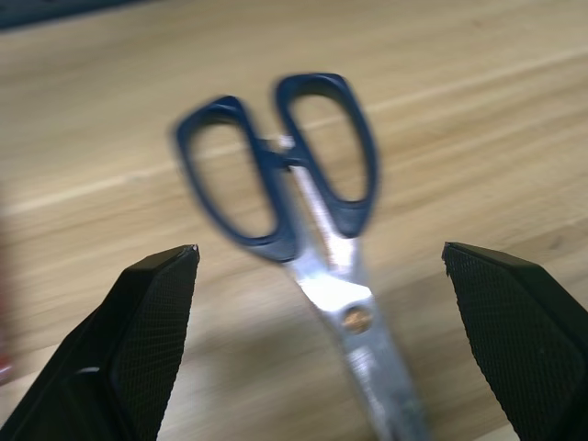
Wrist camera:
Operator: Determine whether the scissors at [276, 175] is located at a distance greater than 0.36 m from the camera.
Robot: no
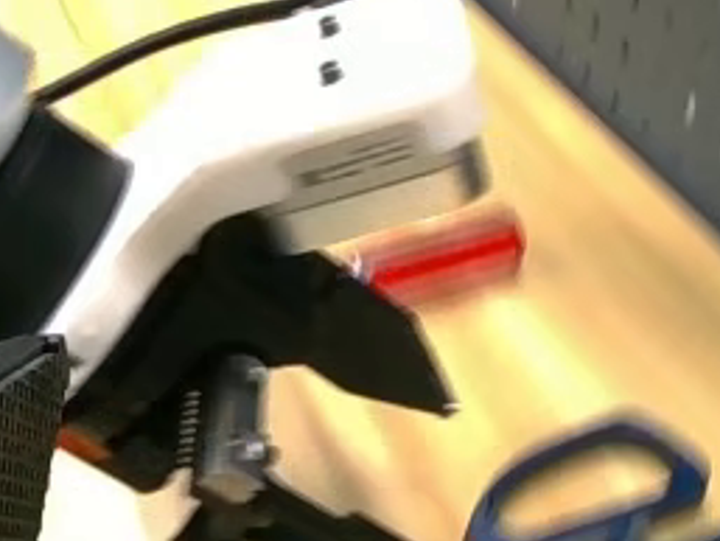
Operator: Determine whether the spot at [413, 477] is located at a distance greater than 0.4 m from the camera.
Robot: no
